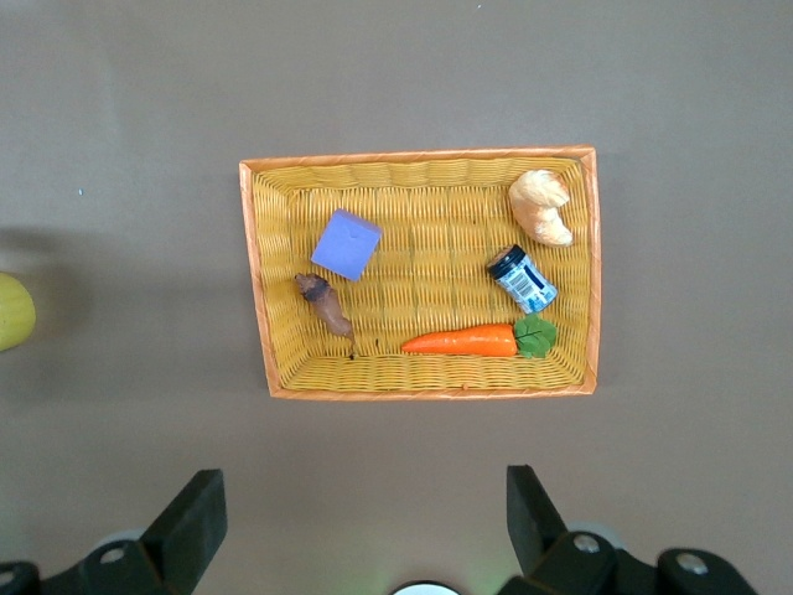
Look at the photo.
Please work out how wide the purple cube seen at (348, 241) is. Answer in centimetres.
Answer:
Maybe 5.7 cm.
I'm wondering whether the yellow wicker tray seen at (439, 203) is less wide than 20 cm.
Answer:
No.
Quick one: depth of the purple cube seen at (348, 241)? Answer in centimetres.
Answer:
Roughly 54.3 cm from the viewpoint.
